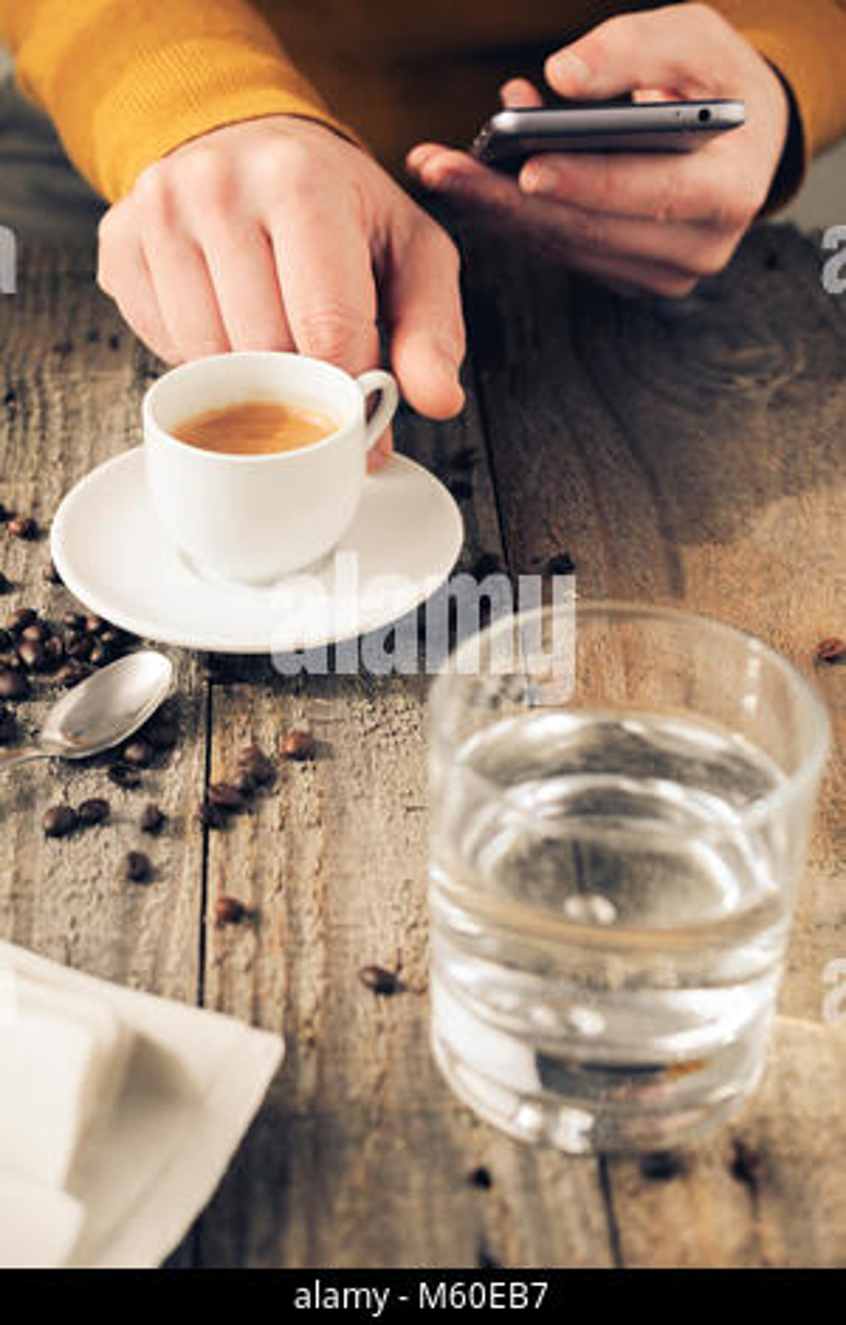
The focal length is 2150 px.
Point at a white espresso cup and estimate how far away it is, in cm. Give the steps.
Location: (260, 486)
Edge pixels: (167, 531), (387, 373)
Span in the image = sqrt((387 - 167)**2 + (531 - 373)**2) = 271 px
True span ~ 7.7 cm
Distance from the camera = focal length * true span / span in the image = 2150 * 7.7 / 271 = 61.1 cm
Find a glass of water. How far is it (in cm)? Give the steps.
Location: (613, 866)
Edge pixels: (585, 1148), (641, 607)
Span in the image = sqrt((641 - 585)**2 + (1148 - 607)**2) = 544 px
True span ~ 12.3 cm
Distance from the camera = focal length * true span / span in the image = 2150 * 12.3 / 544 = 48.6 cm
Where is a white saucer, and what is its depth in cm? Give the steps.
Location: (246, 615)
Edge pixels: (57, 568), (455, 562)
Span in the image = sqrt((455 - 57)**2 + (568 - 562)**2) = 398 px
True span ~ 11.6 cm
Distance from the camera = focal length * true span / span in the image = 2150 * 11.6 / 398 = 62.7 cm
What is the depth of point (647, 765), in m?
0.522
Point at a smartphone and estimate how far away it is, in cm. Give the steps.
Location: (604, 128)
Edge pixels: (475, 142), (745, 116)
Span in the image = sqrt((745 - 475)**2 + (142 - 116)**2) = 271 px
True span ~ 8.7 cm
Distance from the camera = focal length * true span / span in the image = 2150 * 8.7 / 271 = 69.0 cm
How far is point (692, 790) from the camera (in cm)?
51.5
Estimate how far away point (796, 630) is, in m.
0.638
